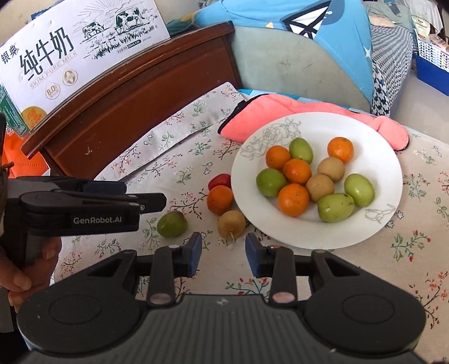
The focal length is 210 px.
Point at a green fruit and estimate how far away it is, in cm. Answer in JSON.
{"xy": [172, 224], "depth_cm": 22.1}
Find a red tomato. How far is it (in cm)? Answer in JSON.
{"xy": [220, 180], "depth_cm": 24.8}
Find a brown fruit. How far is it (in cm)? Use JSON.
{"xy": [231, 224], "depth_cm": 19.6}
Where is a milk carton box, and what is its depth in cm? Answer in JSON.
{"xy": [70, 50], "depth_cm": 24.2}
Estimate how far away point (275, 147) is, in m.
0.228
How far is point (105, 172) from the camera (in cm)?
32.8
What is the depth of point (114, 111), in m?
0.317
